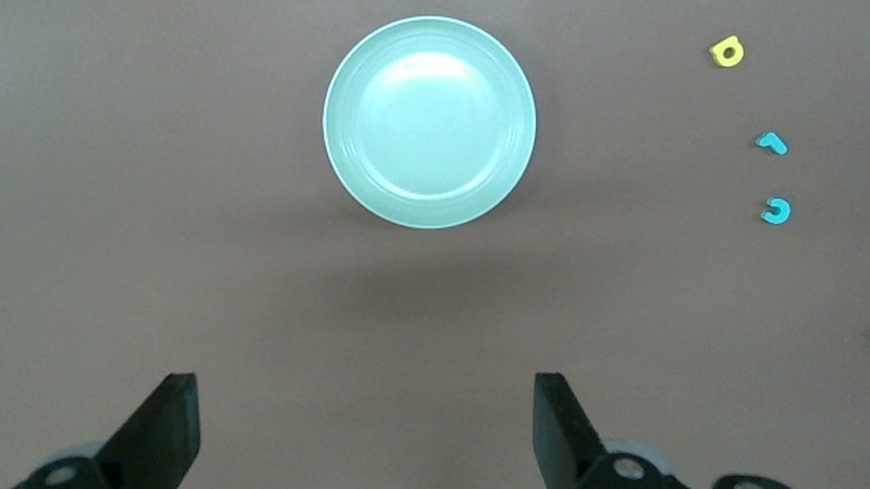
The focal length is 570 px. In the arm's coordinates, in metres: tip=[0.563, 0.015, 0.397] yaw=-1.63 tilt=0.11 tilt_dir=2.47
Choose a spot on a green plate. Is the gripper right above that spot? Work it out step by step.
Green plate: pixel (430, 112)
Going straight down, the gripper lands at: (419, 160)
Error right in the picture ~ 0.011 m
Error up in the picture ~ 0.046 m
Picture right, in the arm's axes = (cos(yaw), sin(yaw)) = (cos(-1.63), sin(-1.63)) = (-0.059, -0.998)
Picture up, in the arm's axes = (-sin(yaw), cos(yaw)) = (0.998, -0.059)
Move = error right * picture right + error up * picture up = 0.011 * (-0.059, -0.998) + 0.046 * (0.998, -0.059) = (0.045, -0.014) m
New position = tip + move = (0.563, 0.015) + (0.045, -0.014) = (0.608, 0.001) m
Length of the move = sqrt(0.045**2 + (-0.014)**2) = 0.047 m
Lined up (within 0.02 m)? 0.047 >= 0.02, so no
